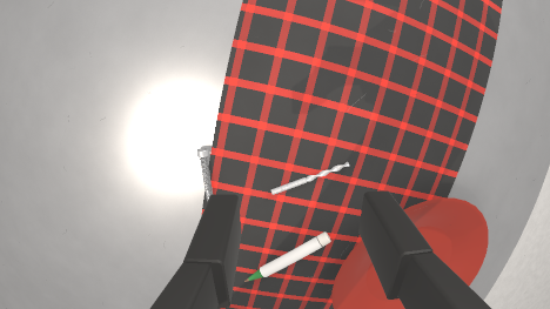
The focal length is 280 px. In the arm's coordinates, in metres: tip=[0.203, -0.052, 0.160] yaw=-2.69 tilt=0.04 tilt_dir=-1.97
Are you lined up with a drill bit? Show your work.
Drill bit: at (307, 179)
Going straight down, the gripper lands at: (283, 139)
Gap right in the image ≈ 0.018 m
Gap up in the image ≈ -0.031 m
Image right, in the arm's axes = (cos(yaw), sin(yaw)) = (cos(-2.69), sin(-2.69)) = (-0.900, -0.436)
Image up, in the arm's axes = (-sin(yaw), cos(yaw)) = (0.436, -0.900)
Move = gap right × image right + gap up × image up = 0.018 × (-0.900, -0.436) + (-0.031) × (0.436, -0.900) = (-0.030, 0.020) m
Target = tip + move = (0.203, -0.052) + (-0.030, 0.020) = (0.173, -0.032) m
Length of the move = √((-0.030)² + 0.020²) = 0.036 m
Lined up (within 0.02 m)? 0.036 ≥ 0.02, so no
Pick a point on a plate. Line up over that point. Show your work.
Plate: at (448, 240)
Going straight down, the gripper lands at: (283, 139)
Gap right in the image ≈ 0.171 m
Gap up in the image ≈ -0.105 m
Image right, in the arm's axes = (cos(yaw), sin(yaw)) = (cos(-2.69), sin(-2.69)) = (-0.900, -0.436)
Image up, in the arm's axes = (-sin(yaw), cos(yaw)) = (0.436, -0.900)
Move = gap right × image right + gap up × image up = 0.171 × (-0.900, -0.436) + (-0.105) × (0.436, -0.900) = (-0.200, 0.020) m
Target = tip + move = (0.203, -0.052) + (-0.200, 0.020) = (0.003, -0.032) m
Length of the move = √((-0.200)² + 0.020²) = 0.201 m
Lined up before the move (within 0.02 m)? 0.201 ≥ 0.02, so no
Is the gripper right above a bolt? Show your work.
Bolt: at (205, 170)
Going straight down, the gripper lands at: (283, 139)
Gap right in the image ≈ -0.059 m
Gap up in the image ≈ -0.021 m
Image right, in the arm's axes = (cos(yaw), sin(yaw)) = (cos(-2.69), sin(-2.69)) = (-0.900, -0.436)
Image up, in the arm's axes = (-sin(yaw), cos(yaw)) = (0.436, -0.900)
Move = gap right × image right + gap up × image up = -0.059 × (-0.900, -0.436) + (-0.021) × (0.436, -0.900) = (0.044, 0.045) m
Target = tip + move = (0.203, -0.052) + (0.044, 0.045) = (0.247, -0.007) m
Length of the move = √(0.044² + 0.045²) = 0.063 m
Lined up (within 0.02 m)? 0.063 ≥ 0.02, so no
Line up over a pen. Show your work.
Pen: at (292, 256)
Going straight down, the gripper lands at: (283, 139)
Gap right in the image ≈ 0.007 m
Gap up in the image ≈ -0.101 m
Image right, in the arm's axes = (cos(yaw), sin(yaw)) = (cos(-2.69), sin(-2.69)) = (-0.900, -0.436)
Image up, in the arm's axes = (-sin(yaw), cos(yaw)) = (0.436, -0.900)
Move = gap right × image right + gap up × image up = 0.007 × (-0.900, -0.436) + (-0.101) × (0.436, -0.900) = (-0.050, 0.088) m
Target = tip + move = (0.203, -0.052) + (-0.050, 0.088) = (0.153, 0.036) m
Length of the move = √((-0.050)² + 0.088²) = 0.101 m
Lined up before the move (within 0.02 m)? 0.101 ≥ 0.02, so no
